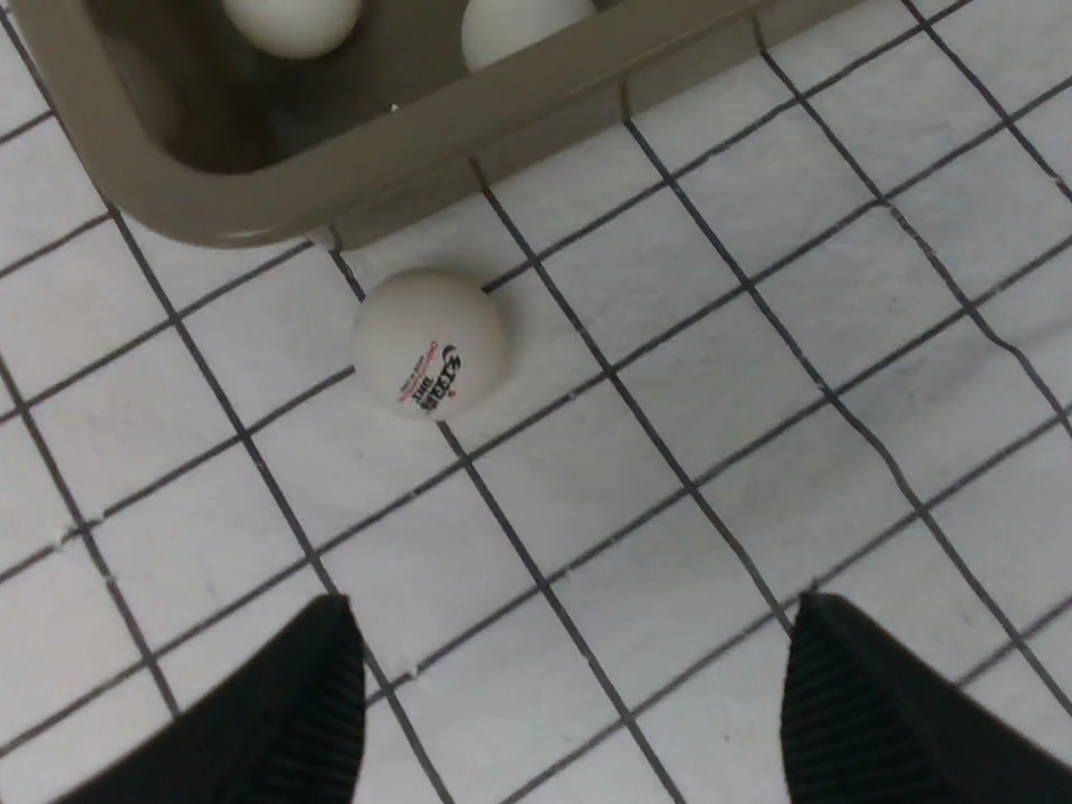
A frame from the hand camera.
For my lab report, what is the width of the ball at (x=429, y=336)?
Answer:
3.9 centimeters
